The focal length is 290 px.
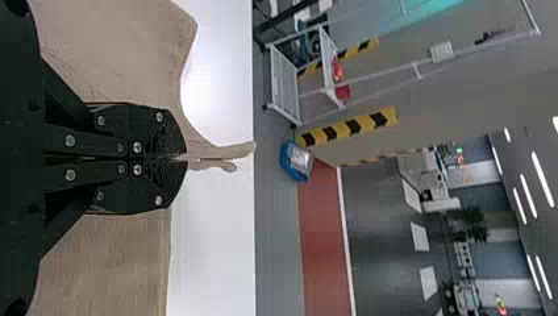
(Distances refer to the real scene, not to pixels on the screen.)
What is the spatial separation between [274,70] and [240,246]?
6.286ft

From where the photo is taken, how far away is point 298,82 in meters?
2.473

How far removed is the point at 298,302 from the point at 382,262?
2.171m

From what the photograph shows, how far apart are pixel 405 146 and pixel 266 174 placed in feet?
4.249

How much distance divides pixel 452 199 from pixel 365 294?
6032 millimetres

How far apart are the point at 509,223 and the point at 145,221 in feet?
45.861

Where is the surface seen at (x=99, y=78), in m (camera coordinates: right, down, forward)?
(-0.180, -0.077, 0.277)

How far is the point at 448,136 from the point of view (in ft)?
7.492

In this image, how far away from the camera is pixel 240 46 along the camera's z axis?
1.675 feet

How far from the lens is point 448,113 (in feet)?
6.309

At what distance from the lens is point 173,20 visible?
378 mm

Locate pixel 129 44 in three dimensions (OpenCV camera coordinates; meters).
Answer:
(-0.171, -0.125, 0.315)

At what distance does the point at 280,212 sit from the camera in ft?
6.579

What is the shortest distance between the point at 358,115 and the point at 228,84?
5.751ft

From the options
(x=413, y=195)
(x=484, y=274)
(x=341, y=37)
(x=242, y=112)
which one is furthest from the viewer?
(x=484, y=274)

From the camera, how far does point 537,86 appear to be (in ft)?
5.429

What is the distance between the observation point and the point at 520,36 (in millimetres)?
1426

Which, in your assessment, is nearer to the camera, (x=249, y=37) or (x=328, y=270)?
(x=249, y=37)

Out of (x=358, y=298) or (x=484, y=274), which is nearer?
(x=358, y=298)

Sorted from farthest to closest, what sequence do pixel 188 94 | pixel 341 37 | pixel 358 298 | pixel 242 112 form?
pixel 358 298 → pixel 341 37 → pixel 242 112 → pixel 188 94

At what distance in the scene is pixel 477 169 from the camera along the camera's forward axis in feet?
38.328

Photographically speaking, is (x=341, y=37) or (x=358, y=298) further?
(x=358, y=298)

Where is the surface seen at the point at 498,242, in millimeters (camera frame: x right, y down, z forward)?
(8297, 3329, 10933)
